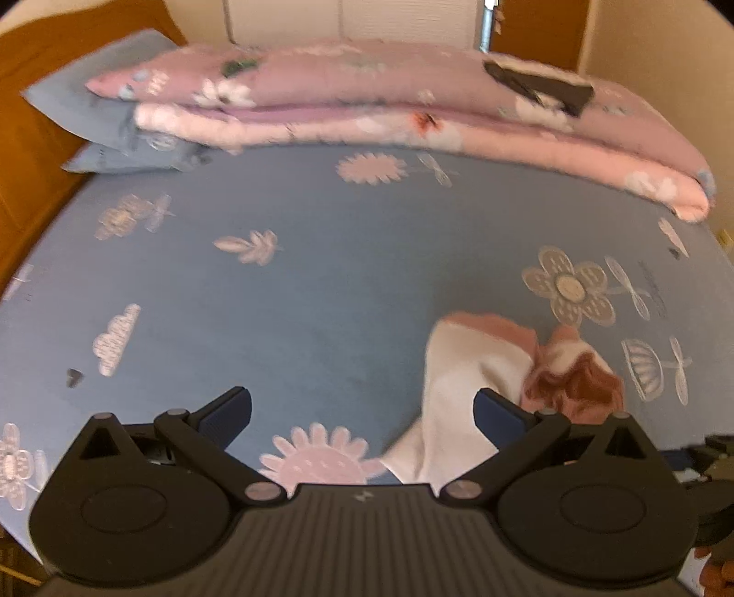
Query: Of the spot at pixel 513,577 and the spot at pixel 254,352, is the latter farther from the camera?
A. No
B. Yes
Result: B. Yes
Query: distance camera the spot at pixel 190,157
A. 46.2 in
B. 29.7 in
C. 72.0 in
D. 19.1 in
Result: B. 29.7 in
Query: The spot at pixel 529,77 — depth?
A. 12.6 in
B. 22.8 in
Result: B. 22.8 in
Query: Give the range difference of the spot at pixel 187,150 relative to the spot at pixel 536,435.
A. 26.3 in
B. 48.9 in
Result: A. 26.3 in
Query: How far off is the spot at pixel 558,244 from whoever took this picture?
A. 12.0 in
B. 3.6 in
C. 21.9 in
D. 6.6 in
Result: C. 21.9 in
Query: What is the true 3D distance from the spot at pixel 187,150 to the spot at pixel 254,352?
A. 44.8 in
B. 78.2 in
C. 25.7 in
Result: C. 25.7 in
